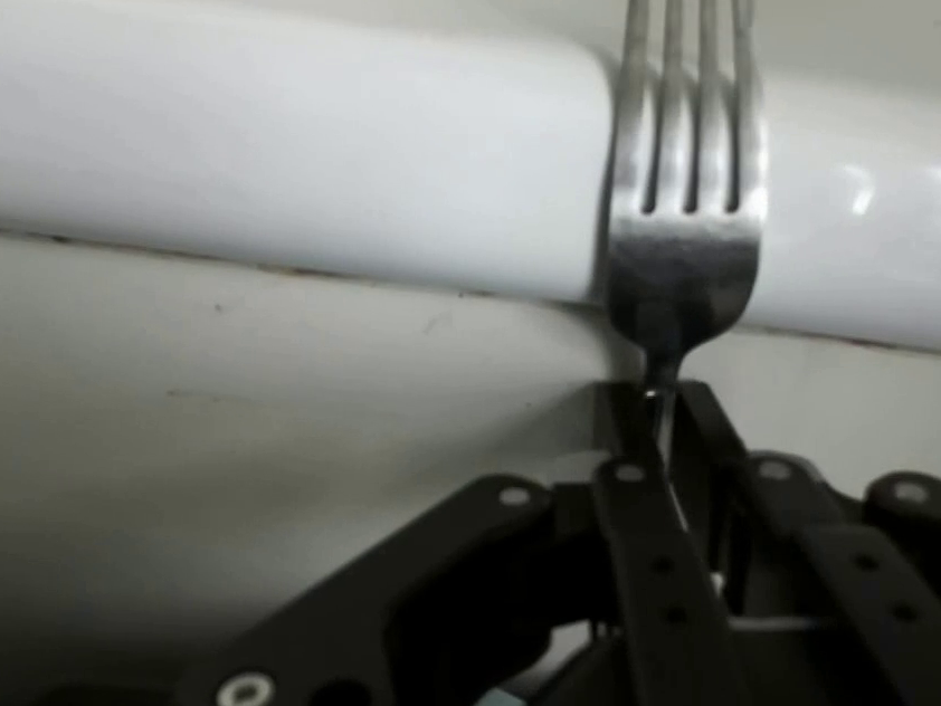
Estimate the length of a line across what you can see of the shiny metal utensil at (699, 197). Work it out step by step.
Real size: about 2.6 cm
Edges: (609, 193), (765, 201)
Apparent size = sqrt((765 - 609)^2 + (201 - 193)^2) = 156 px
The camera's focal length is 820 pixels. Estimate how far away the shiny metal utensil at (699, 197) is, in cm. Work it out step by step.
Distance from the camera = focal length * real size / apparent size = 820 * 2.6 / 156 = 13.7 cm
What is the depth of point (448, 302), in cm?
16.1
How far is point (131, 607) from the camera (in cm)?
19.4
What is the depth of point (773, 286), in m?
0.145
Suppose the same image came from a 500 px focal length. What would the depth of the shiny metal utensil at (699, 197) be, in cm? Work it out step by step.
Distance from the camera = focal length * real size / apparent size = 500 * 2.6 / 156 = 8.3 cm
